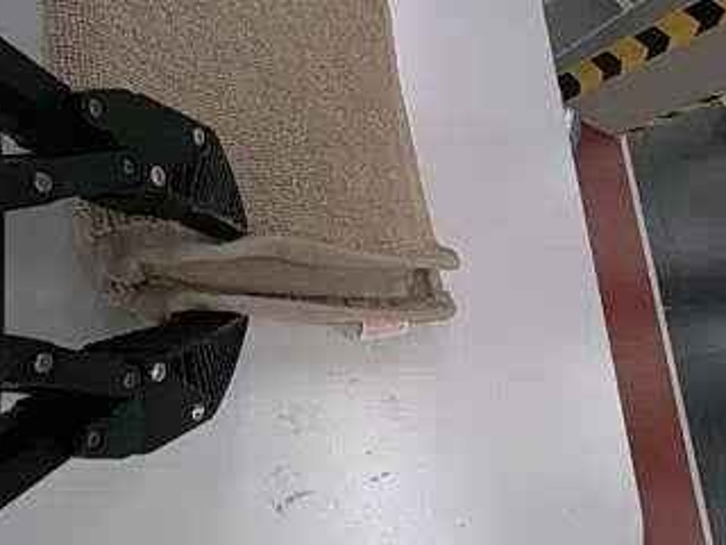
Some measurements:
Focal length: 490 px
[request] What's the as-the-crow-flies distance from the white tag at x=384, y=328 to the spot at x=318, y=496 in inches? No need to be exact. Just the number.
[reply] 3
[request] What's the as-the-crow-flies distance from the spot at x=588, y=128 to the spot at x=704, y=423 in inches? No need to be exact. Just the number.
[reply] 74
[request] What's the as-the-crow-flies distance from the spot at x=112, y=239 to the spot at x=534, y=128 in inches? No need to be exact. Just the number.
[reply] 13
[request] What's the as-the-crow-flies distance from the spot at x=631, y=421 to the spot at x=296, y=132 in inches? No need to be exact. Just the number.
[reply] 100
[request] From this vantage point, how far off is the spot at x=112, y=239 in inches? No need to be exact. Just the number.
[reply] 7
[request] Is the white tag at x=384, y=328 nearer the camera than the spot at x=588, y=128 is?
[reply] yes
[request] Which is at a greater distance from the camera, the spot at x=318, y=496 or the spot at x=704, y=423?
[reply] spot at x=704, y=423
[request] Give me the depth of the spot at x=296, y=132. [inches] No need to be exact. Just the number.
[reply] 10
